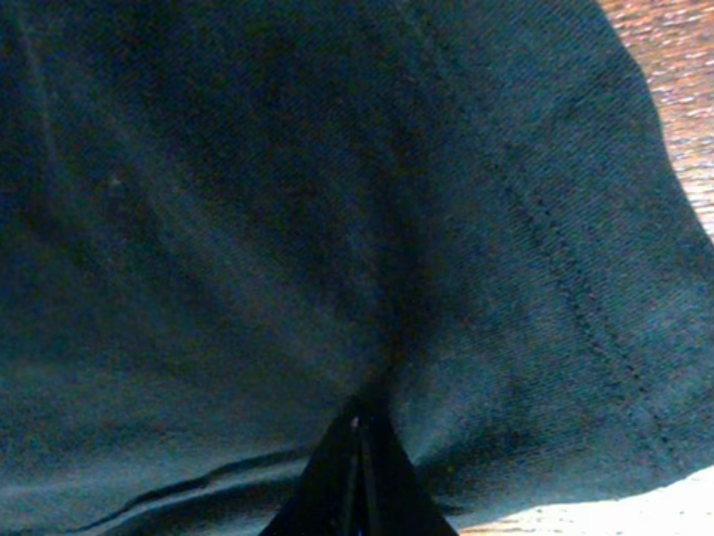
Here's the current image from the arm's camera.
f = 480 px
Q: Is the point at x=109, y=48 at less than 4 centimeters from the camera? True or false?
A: False.
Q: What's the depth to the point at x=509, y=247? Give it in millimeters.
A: 85 millimeters.
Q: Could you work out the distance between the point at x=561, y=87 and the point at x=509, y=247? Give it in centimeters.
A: 2.7 centimeters.
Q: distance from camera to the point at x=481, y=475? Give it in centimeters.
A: 9.8 centimeters.
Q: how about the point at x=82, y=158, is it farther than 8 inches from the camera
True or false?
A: False.
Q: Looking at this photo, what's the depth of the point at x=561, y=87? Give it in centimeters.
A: 7.5 centimeters.
